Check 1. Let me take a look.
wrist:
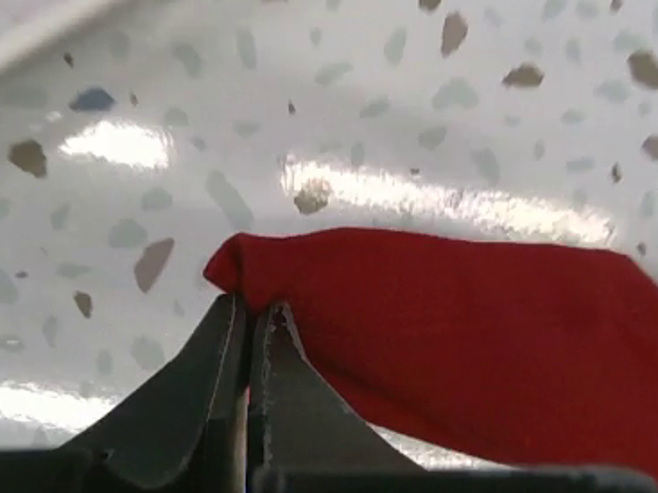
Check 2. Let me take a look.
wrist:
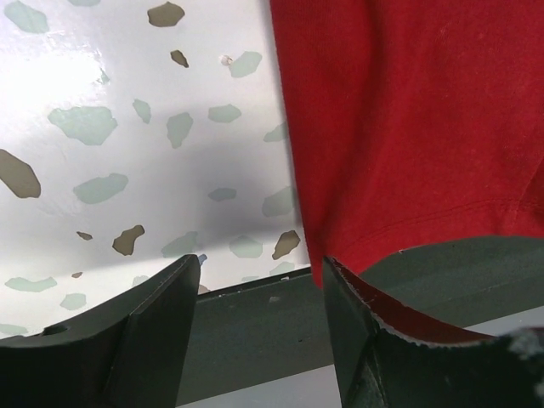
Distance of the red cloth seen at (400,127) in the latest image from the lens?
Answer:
13.6 cm
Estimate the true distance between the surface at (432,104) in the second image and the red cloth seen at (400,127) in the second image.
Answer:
1.5 cm
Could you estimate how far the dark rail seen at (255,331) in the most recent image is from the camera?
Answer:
20.5 cm
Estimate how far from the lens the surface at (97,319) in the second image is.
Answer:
7.8 cm
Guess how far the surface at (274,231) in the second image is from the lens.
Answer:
16.1 cm
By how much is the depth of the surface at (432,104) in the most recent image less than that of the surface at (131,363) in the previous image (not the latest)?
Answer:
18.8 cm
